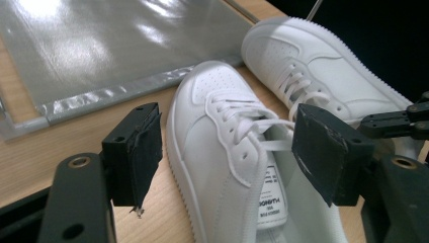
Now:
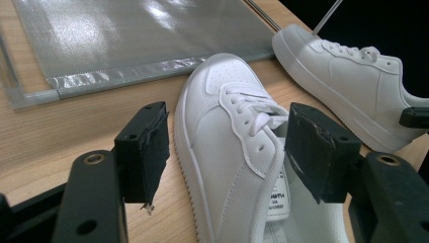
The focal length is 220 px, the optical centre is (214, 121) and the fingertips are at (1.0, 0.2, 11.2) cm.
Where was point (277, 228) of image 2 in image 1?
[277, 234]
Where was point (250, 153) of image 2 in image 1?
[235, 162]
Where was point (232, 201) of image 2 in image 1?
[221, 213]
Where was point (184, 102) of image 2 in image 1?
[173, 114]
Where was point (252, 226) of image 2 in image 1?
[242, 237]
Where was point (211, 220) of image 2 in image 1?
[206, 233]
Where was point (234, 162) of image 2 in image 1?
[220, 172]
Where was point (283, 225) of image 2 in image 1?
[283, 230]
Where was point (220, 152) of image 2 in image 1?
[208, 163]
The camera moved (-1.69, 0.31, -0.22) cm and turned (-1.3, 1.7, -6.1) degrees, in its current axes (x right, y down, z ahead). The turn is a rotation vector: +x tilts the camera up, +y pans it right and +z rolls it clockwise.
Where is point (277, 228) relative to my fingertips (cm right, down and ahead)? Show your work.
Same point in image 1: (277, 234)
Lens distortion: small
Without the rotation = (277, 234) rotated by (1.3, -1.7, 6.1) degrees = (258, 233)
Disparity in x = 258 - 277 = -19 px
Pixels from centre = 258 - 214 = 44 px
Depth = (focal length * move right - pixels from centre * move ahead) / disparity = (220 * (-1.69) - 44 * (-0.22)) / (-19) = (-371.8 - (-9.68)) / (-19) = -362.12 / (-19) = 19.1 cm
Right of the camera = (x - centre x) * depth / focal length = (277 - 214) * 19.1 / 220 = 5.5 cm
Down from the camera = (y - centre y) * depth / focal length = (228 - 121) * 19.1 / 220 = 9.3 cm
From the fingertips = (right, down, depth) - fingertips = (5.5, 9.3, 19.1) - (1.0, 0.2, 11.2) = (4.5, 9.1, 7.9) cm
Between the fingers? no
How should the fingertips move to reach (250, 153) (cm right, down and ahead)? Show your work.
Same point in image 1: (235, 162)
Lens distortion: small
Without the rotation = (235, 162) rotated by (1.3, -1.7, 6.1) degrees = (224, 158)
Disparity in x = 224 - 250 = -26 px
Pixels from centre = 224 - 214 = 10 px
Depth = (focal length * move right - pixels from centre * move ahead) / disparity = (220 * (-1.69) - 10 * (-0.22)) / (-26) = (-371.8 - (-2.2)) / (-26) = -369.6 / (-26) = 14.2 cm
Right of the camera = (x - centre x) * depth / focal length = (250 - 214) * 14.2 / 220 = 2.3 cm
Down from the camera = (y - centre y) * depth / focal length = (153 - 121) * 14.2 / 220 = 2.1 cm
From the fingertips = (right, down, depth) - fingertips = (2.3, 2.1, 14.2) - (1.0, 0.2, 11.2) = (1.3, 1.9, 3.0) cm
Between the fingers? no
